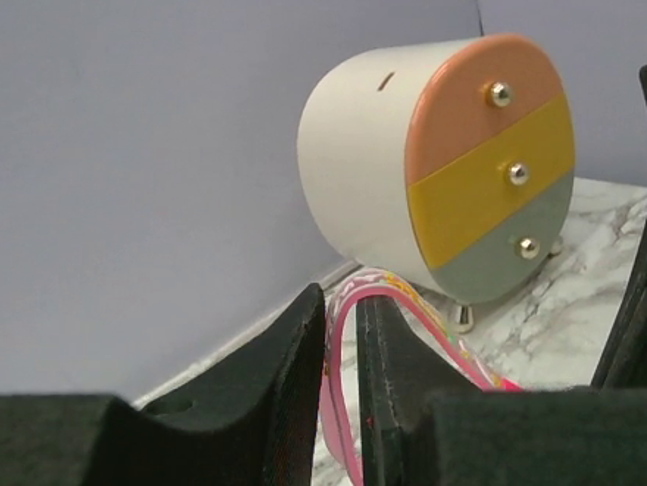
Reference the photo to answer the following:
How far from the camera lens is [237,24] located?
23.75 inches

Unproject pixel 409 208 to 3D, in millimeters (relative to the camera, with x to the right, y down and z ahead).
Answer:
(70, -28, 461)

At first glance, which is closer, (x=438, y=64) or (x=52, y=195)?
(x=438, y=64)

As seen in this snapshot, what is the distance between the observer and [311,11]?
2.124 feet

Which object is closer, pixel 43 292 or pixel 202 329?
pixel 43 292

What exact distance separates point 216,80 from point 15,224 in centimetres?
23.4

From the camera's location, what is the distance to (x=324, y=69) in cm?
67.4

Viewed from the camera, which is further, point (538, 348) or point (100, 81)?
point (100, 81)

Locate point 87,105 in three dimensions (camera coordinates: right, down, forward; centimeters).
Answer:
(-21.5, -12.6, 54.1)

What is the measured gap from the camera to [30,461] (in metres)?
0.033

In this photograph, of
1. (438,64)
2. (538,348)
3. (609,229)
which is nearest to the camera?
(438,64)

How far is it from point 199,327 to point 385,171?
0.305 meters

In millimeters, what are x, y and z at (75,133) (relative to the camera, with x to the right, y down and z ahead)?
(-225, -100, 540)

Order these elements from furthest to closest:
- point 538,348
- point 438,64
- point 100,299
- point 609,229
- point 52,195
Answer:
point 609,229
point 100,299
point 52,195
point 538,348
point 438,64

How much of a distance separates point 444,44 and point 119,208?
0.346 metres

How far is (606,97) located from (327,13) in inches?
14.52

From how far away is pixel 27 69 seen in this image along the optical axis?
1.665ft

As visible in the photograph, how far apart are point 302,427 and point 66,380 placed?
1.816 feet

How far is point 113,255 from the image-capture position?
58.5 cm

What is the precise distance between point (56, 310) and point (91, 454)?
1.921ft

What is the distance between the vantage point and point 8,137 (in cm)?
51.1

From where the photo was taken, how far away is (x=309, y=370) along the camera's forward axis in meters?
0.110

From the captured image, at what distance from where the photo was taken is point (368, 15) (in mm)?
691
